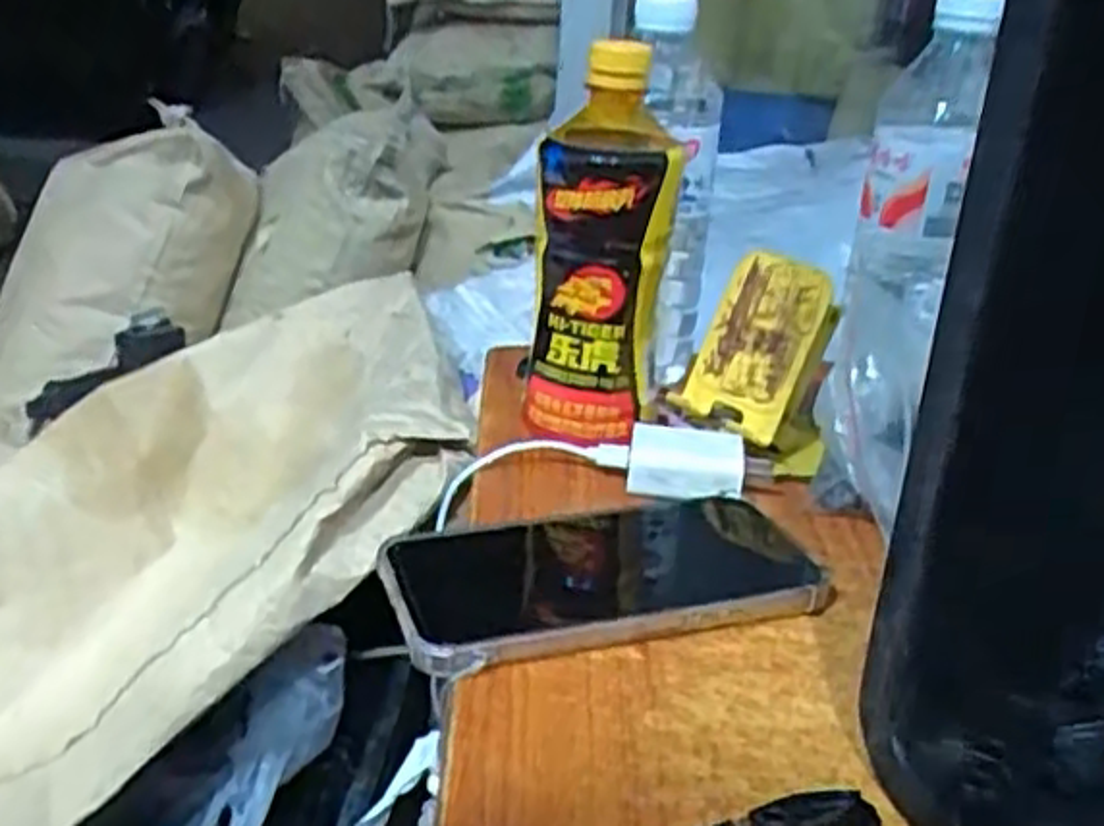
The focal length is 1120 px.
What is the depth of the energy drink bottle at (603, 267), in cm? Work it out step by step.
Edge pixels: (631, 38), (567, 442)
True span ≈ 20.1 cm
Span in pixels = √((631 - 567)² + (442 - 38)²) = 409 px
Depth = focal length · true span / span in pixels = 1120 · 20.1 / 409 = 55.0 cm
